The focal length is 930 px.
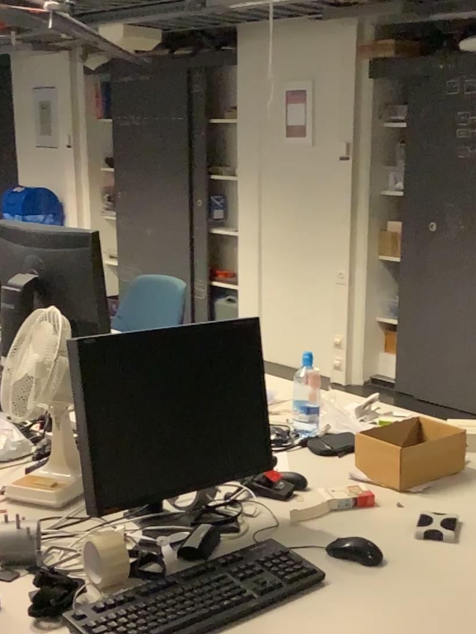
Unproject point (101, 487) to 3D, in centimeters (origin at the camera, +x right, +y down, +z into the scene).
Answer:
(-27, 33, 182)

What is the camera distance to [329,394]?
2.74 m

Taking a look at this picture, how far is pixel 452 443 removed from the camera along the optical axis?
2271 mm

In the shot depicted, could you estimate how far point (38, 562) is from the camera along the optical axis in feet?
5.71

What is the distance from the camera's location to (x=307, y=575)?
1.69m

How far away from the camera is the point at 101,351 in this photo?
1799 mm

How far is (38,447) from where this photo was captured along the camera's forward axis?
221 centimetres

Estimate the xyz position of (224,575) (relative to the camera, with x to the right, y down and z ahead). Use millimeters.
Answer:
(-26, 466, 1669)

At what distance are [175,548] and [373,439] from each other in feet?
2.17

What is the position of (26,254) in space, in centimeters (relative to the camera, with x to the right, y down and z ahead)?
(-70, -20, 316)

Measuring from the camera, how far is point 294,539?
6.20 feet

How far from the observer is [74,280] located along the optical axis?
2978 millimetres

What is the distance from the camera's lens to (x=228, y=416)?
199 cm
